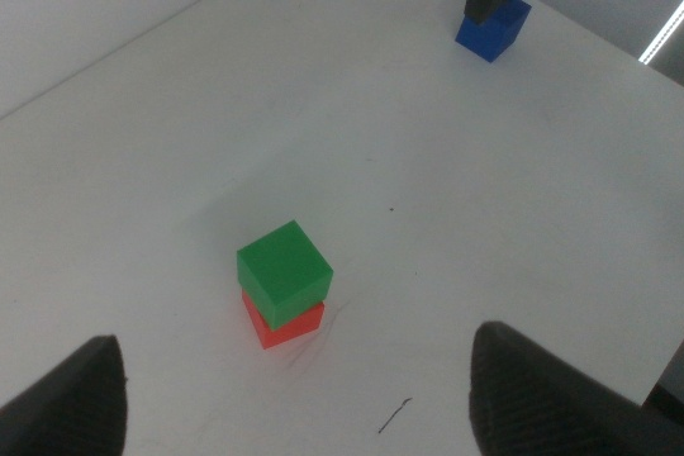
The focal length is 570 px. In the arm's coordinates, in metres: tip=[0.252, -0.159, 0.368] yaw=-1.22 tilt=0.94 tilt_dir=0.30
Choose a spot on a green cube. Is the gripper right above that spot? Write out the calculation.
Green cube: at (284, 265)
Where the gripper would land: below the image
Gap right in the image ≈ 0.011 m
Gap up in the image ≈ 0.160 m
Image right, in the arm's axes = (cos(yaw), sin(yaw)) = (cos(-1.22), sin(-1.22)) = (0.344, -0.939)
Image up, in the arm's axes = (-sin(yaw), cos(yaw)) = (0.939, 0.344)
Move = gap right * image right + gap up * image up = 0.011 * (0.344, -0.939) + 0.160 * (0.939, 0.344) = (0.154, 0.045) m
New position = tip + move = (0.252, -0.159) + (0.154, 0.045) = (0.406, -0.114) m
Distance to move = sqrt(0.154^2 + 0.045^2) = 0.160 m
Lined up (within 0.02 m)? 0.160 >= 0.02, so no
